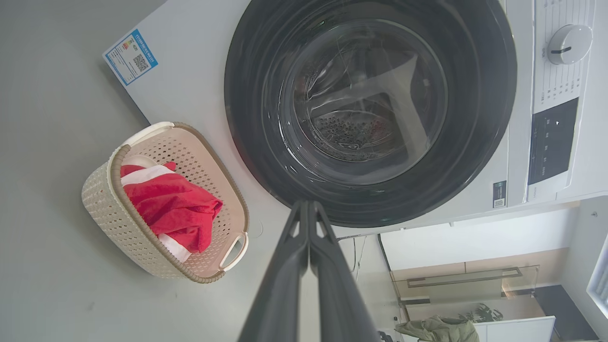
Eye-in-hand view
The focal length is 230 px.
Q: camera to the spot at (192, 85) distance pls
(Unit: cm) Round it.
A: The spot at (192, 85) appears at a camera distance of 41 centimetres.
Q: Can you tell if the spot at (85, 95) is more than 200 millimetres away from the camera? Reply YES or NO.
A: YES
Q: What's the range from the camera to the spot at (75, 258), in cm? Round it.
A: The depth of the spot at (75, 258) is 34 centimetres.
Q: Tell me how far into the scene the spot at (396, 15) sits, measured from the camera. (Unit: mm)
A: The depth of the spot at (396, 15) is 332 millimetres.
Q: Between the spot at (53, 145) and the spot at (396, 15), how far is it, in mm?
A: The 3D distance between the spot at (396, 15) and the spot at (53, 145) comes to 551 millimetres.
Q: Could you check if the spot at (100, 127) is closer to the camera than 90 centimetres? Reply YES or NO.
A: YES
